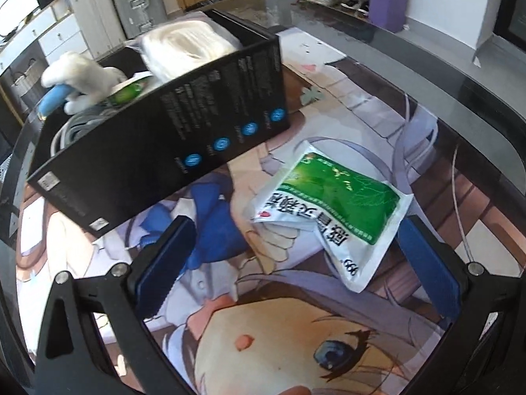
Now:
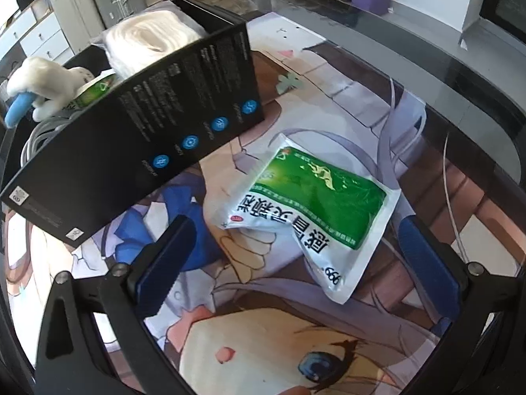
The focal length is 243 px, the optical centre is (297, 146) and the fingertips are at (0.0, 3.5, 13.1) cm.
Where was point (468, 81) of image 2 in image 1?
[479, 98]
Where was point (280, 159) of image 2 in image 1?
[305, 163]
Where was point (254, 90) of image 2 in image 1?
[283, 100]
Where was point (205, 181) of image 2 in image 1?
[233, 180]
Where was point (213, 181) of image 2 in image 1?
[241, 181]
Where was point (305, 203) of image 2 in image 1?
[328, 202]
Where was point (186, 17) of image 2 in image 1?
[221, 28]
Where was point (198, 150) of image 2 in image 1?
[228, 152]
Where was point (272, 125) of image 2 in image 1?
[297, 133]
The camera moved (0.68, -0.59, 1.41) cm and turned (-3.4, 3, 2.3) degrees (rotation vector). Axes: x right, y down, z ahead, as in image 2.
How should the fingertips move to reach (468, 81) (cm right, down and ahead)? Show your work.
Same point in image 1: (479, 98)
Lens distortion: too large to triangulate
Estimated depth ~ 19.9 cm
Right of the camera ~ 17.6 cm
Down from the camera ~ -6.8 cm
From the fingertips = (right, down, depth) - fingertips = (17.6, -6.8, 19.9) - (0.0, 3.5, 13.1) = (17.6, -10.3, 6.8) cm
Between the fingers? no
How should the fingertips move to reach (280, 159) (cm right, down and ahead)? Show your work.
Same point in image 1: (305, 163)
Lens distortion: small
With the camera's turn undone = (305, 163) rotated by (3.4, -3, -2.3) degrees = (293, 148)
Shift in x = 293 - 280 = 13 px
Pixels from centre = 293 - 297 = -4 px
Depth = (focal length * move right - pixels from centre * move ahead) / shift = (243 * 0.68 - (-4) * 1.41) / 13 = (165.24 - (-5.64)) / 13 = 170.88 / 13 = 13.1 cm
Right of the camera = (x - centre x) * depth / focal length = (280 - 297) * 13.1 / 243 = -0.9 cm
Down from the camera = (y - centre y) * depth / focal length = (159 - 146) * 13.1 / 243 = 0.7 cm
From the fingertips = (right, down, depth) - fingertips = (-0.9, 0.7, 13.1) - (0.0, 3.5, 13.1) = (-0.9, -2.8, 0.0) cm
Between the fingers? no
